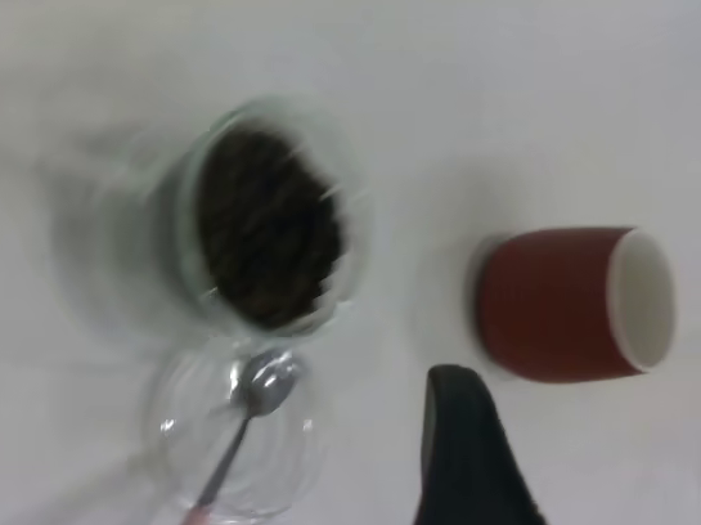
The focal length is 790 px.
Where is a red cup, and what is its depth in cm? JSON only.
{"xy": [576, 301], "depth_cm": 41.9}
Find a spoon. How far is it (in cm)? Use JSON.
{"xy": [270, 375], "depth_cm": 37.3}
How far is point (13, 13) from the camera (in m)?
0.314
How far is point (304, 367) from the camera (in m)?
0.389
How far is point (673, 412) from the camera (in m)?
0.626
